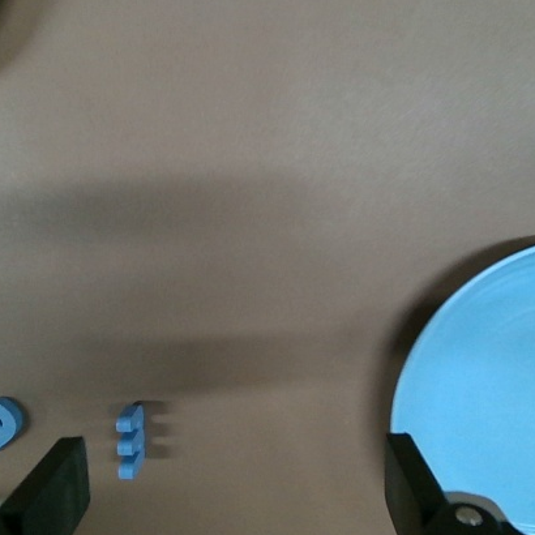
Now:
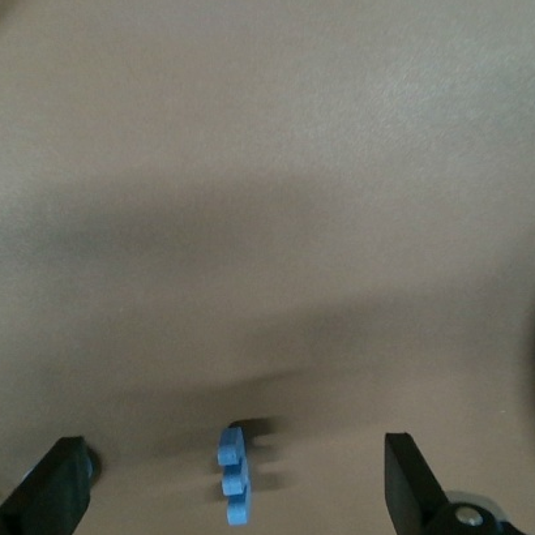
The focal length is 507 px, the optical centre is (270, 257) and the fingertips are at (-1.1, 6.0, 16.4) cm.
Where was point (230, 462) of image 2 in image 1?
[125, 429]
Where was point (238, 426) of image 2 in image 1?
[140, 404]
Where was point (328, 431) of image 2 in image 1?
[212, 418]
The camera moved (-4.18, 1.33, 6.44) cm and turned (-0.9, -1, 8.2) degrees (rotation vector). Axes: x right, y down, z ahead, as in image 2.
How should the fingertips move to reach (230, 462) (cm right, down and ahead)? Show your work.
In image 1: (125, 429)
Lens distortion: small
Without the rotation = (125, 429) rotated by (0.9, 1, -8.2) degrees = (160, 438)
Shift in x = 160 - 230 = -70 px
Pixels from centre = 160 - 270 = -110 px
Depth = (focal length * move right - pixels from centre * move ahead) / shift = (507 * (-4.18) - (-110) * 6.44) / (-70) = (-2119.26 - (-708.4)) / (-70) = -1410.86 / (-70) = 20.2 cm
Right of the camera = (x - centre x) * depth / focal length = (230 - 270) * 20.2 / 507 = -1.6 cm
Down from the camera = (y - centre y) * depth / focal length = (462 - 257) * 20.2 / 507 = 8.2 cm
From the fingertips = (right, down, depth) - fingertips = (-1.6, 8.2, 20.2) - (-1.1, 6.0, 16.4) = (-0.5, 2.2, 3.8) cm
Is that point where the fingertips would close? no
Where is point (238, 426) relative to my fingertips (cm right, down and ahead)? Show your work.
In image 1: (140, 404)
Lens distortion: small
Without the rotation = (140, 404) rotated by (0.9, 1, -8.2) degrees = (171, 411)
Shift in x = 171 - 238 = -67 px
Pixels from centre = 171 - 270 = -99 px
Depth = (focal length * move right - pixels from centre * move ahead) / shift = (507 * (-4.18) - (-99) * 6.44) / (-67) = (-2119.26 - (-637.56)) / (-67) = -1481.7 / (-67) = 22.1 cm
Right of the camera = (x - centre x) * depth / focal length = (238 - 270) * 22.1 / 507 = -1.4 cm
Down from the camera = (y - centre y) * depth / focal length = (426 - 257) * 22.1 / 507 = 7.4 cm
From the fingertips = (right, down, depth) - fingertips = (-1.4, 7.4, 22.1) - (-1.1, 6.0, 16.4) = (-0.3, 1.4, 5.7) cm
Is that point where the fingertips would close? no
